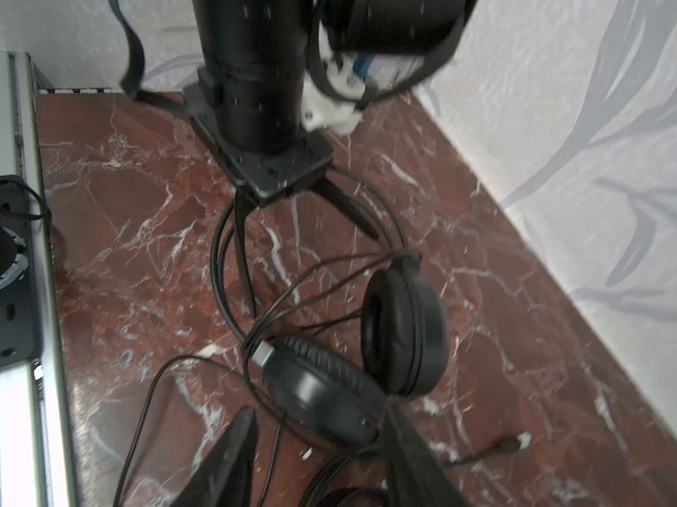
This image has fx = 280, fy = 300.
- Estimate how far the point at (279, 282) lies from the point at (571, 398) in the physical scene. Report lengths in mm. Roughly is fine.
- approx. 441 mm
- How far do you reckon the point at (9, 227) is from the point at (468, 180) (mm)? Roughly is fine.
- approx. 698 mm
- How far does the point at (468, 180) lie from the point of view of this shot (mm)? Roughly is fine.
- approx. 605 mm
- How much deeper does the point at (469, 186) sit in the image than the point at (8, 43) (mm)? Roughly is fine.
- approx. 236 mm
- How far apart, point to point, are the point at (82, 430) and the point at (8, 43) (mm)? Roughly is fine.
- approx. 496 mm
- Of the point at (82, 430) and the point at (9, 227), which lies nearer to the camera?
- the point at (82, 430)
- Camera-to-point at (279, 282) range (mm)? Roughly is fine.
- approx. 357 mm
